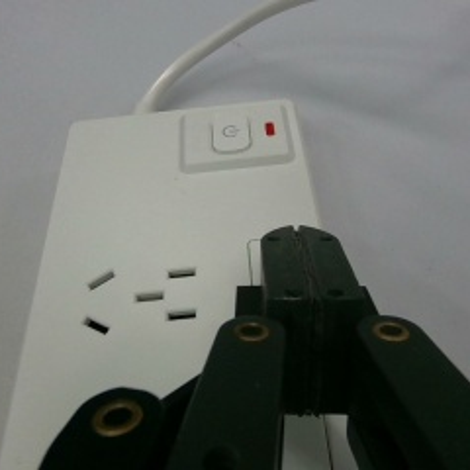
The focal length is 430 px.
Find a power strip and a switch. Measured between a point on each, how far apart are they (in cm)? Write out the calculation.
Power strip: at (183, 181), depth ≈ 13.9 cm
Switch: at (230, 124), depth ≈ 14.9 cm
Difference in the image plane ≈ 2.6 cm
Depth difference = 14.9 - 13.9 = 1.0 cm
Straight-line distance = √(difference in the image plane² + depth difference²) = √(2.6² + 1.0²) = 2.8 cm
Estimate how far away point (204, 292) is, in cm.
11.6
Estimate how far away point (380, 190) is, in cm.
16.2
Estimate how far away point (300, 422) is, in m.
0.08
